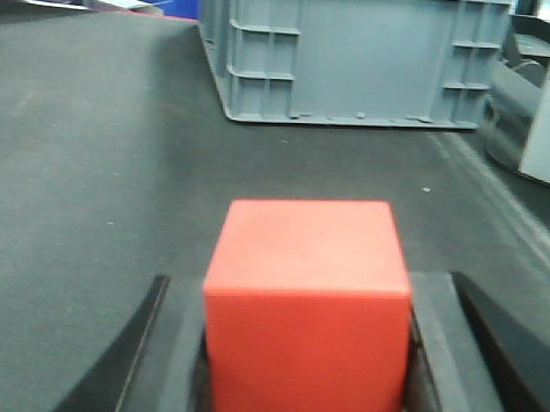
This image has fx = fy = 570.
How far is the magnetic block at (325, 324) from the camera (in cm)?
8.9
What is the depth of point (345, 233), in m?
0.10
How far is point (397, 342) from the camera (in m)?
0.09
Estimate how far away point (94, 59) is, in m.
0.96
